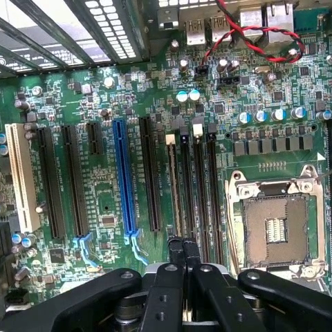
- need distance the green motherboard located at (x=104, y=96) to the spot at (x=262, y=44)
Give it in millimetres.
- 121 millimetres
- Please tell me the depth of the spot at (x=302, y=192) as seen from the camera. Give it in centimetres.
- 21.4 centimetres
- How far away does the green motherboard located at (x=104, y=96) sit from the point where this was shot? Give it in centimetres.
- 21.3 centimetres
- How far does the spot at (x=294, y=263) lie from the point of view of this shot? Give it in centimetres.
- 21.8 centimetres
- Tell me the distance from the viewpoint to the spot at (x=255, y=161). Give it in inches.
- 8.5 inches
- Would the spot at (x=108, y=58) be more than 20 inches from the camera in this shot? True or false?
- False
